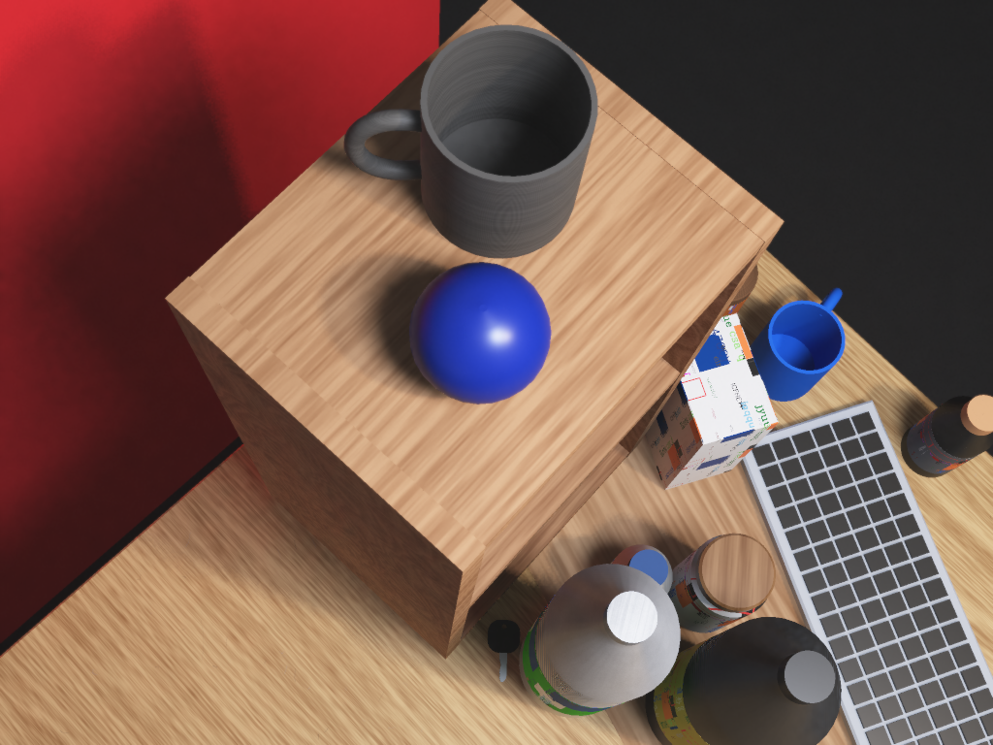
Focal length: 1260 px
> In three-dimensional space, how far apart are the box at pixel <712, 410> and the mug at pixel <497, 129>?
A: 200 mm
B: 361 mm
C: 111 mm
B
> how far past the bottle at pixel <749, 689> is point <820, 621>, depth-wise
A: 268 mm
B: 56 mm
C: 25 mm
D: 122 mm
A
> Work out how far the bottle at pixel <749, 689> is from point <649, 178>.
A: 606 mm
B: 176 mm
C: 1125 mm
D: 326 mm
D
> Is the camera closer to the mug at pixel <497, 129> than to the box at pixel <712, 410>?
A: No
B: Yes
B
